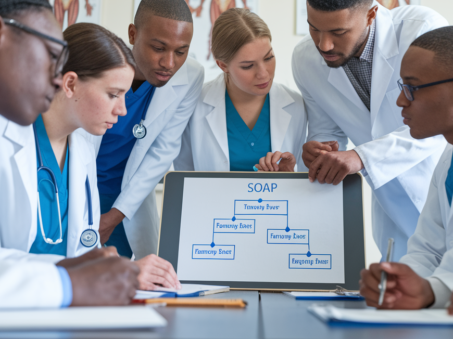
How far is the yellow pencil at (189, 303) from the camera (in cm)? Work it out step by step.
Edge pixels: (131, 301), (246, 303)
Physical size across the line of sight ≈ 23.7 cm
Size in the image = √((246 − 131)² + (303 − 301)²) = 115 px
Focal length ≈ 470 px
Depth = focal length × physical size ÷ size in the image = 470 × 23.7 ÷ 115 = 96.9 cm
